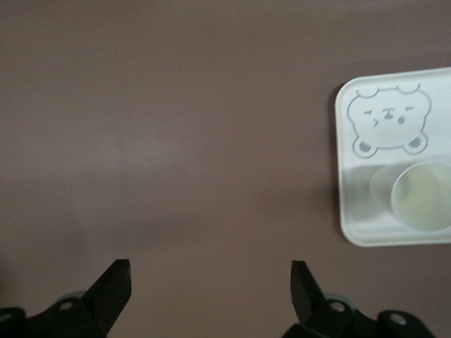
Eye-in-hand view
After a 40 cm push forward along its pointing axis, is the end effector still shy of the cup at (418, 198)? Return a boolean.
False

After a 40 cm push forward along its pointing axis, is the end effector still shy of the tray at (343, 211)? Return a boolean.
False

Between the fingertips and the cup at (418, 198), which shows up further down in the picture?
The fingertips are further down in the picture.

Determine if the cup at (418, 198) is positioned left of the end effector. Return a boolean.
False

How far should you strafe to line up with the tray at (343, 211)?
Should be 166 mm to the right.

